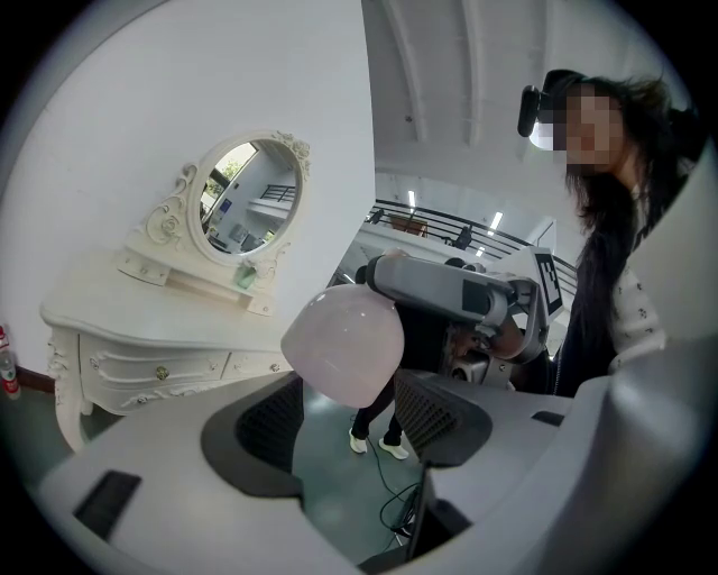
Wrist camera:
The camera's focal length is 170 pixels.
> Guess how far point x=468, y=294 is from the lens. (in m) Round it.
~0.09 meters
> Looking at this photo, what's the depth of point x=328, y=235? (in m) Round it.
~1.16 meters
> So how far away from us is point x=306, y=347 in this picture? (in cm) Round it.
~9 centimeters
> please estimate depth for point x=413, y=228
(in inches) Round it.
~133 inches
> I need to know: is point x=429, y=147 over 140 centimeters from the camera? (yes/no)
Yes
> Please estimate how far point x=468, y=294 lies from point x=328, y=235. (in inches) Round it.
~46 inches
